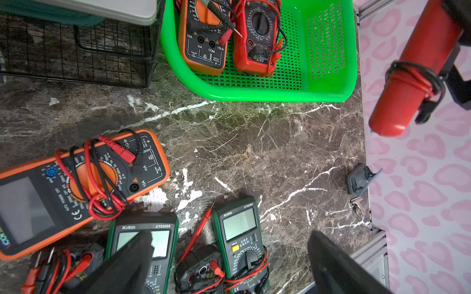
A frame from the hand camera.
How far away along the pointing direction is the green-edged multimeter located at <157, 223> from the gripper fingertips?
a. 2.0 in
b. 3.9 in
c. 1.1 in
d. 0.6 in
b
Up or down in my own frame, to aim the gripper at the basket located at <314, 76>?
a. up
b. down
a
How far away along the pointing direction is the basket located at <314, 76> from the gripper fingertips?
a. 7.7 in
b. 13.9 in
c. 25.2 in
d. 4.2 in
b
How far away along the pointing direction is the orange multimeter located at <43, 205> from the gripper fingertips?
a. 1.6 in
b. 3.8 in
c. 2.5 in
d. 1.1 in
c
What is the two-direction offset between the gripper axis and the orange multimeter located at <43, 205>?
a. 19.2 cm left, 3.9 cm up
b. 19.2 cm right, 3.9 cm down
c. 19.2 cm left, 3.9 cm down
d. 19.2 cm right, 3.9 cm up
c
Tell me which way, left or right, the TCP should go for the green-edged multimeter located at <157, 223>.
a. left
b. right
a
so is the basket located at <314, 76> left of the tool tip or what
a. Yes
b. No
b
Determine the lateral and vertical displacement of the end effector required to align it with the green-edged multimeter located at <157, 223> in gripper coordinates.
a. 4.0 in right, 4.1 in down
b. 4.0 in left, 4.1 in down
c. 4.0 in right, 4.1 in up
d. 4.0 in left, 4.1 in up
b
